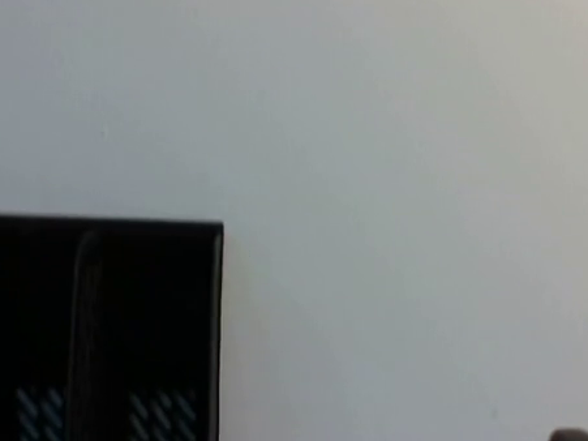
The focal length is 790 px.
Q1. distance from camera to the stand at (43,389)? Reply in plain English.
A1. I'd say 0.556 m.

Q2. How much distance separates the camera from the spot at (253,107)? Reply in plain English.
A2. About 0.563 m from the camera.

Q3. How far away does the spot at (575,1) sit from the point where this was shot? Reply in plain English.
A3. 0.571 m.

